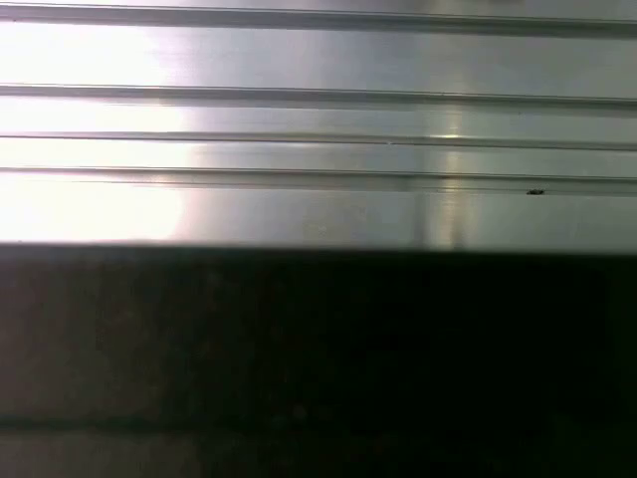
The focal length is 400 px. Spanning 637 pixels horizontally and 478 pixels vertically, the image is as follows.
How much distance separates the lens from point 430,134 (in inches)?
7.85

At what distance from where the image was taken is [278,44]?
0.636ft

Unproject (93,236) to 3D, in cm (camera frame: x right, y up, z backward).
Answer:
(-10.8, 0.3, -18.9)

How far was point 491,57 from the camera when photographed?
19.7 centimetres

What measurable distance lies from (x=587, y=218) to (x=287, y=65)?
0.557ft

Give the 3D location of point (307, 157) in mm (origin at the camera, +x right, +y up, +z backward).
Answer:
(-5, 43, -198)

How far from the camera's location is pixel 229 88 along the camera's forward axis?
195mm

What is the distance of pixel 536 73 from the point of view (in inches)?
7.82

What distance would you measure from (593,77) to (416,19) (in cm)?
9.6

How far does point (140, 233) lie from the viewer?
19.0 centimetres

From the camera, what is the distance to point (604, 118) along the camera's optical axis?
0.202 metres

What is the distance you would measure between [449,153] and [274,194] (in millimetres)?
91

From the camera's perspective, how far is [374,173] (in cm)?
20.0

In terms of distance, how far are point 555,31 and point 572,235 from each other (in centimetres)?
10.4

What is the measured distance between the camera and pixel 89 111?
195 millimetres

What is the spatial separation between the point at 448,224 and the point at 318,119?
0.083m

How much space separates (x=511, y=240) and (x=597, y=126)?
7.7 cm

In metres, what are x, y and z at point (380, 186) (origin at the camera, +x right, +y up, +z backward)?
(0.032, 0.028, -0.199)
